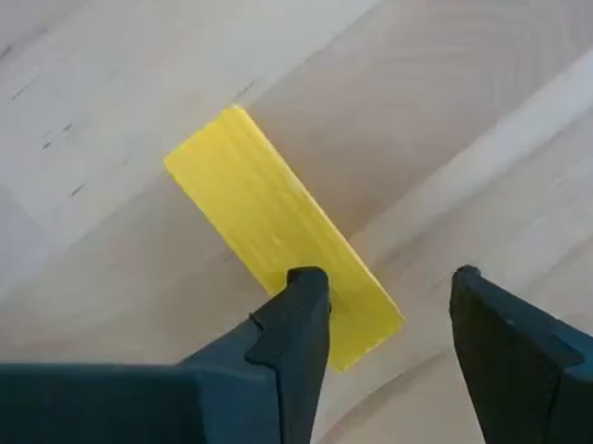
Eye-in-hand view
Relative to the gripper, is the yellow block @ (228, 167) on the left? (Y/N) Y
